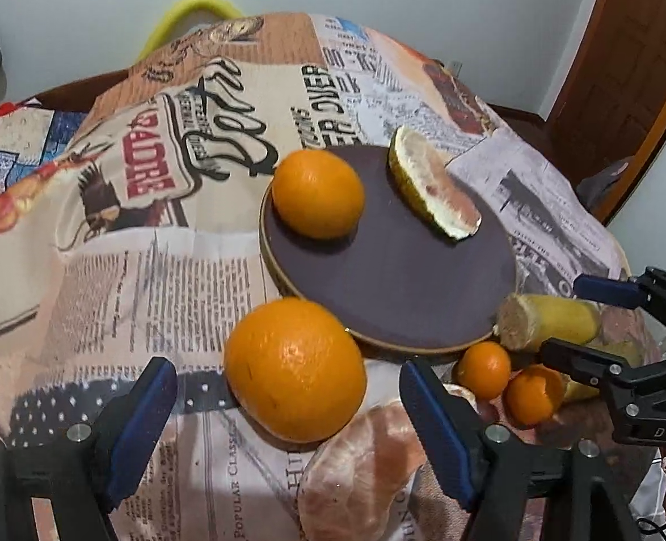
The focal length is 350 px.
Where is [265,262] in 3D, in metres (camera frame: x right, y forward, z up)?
(-0.043, 0.219, 0.005)

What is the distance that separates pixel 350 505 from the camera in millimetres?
123

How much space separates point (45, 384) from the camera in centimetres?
14.2

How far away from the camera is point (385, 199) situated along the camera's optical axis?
27.8cm

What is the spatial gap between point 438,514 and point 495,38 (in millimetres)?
2057

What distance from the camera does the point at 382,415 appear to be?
0.150 meters

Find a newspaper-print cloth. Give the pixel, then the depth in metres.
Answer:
(153, 268), 0.191 metres

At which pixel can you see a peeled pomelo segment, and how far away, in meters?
(360,484), 0.129 meters

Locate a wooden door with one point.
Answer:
(641, 36)

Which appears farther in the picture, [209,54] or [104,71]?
[104,71]

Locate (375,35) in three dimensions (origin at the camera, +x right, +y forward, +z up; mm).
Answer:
(97, 565, 454)

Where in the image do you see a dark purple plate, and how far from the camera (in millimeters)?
(403, 296), 223 millimeters

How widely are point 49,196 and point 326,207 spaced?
9.21 inches

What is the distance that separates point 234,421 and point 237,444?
0.039 feet

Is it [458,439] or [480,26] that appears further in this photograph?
[480,26]

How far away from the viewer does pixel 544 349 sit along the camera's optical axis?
16.3cm

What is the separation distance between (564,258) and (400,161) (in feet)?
0.608

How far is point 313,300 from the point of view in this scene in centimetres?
19.5

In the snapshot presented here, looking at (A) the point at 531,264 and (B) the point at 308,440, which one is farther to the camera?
(A) the point at 531,264

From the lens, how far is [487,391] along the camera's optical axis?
0.169 meters

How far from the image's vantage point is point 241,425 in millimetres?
153

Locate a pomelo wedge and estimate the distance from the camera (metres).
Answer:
[434, 191], 0.264 metres
